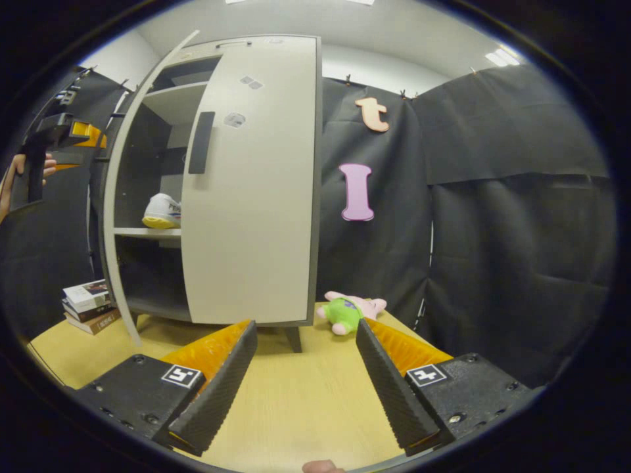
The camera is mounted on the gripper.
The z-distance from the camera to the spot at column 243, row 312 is 38 centimeters.
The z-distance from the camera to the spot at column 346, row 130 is 91 centimeters.
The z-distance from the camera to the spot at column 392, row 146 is 95 centimeters.
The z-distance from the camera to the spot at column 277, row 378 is 33 centimeters.
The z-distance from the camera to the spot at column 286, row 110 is 36 centimeters.
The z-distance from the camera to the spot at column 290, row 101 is 36 centimeters.
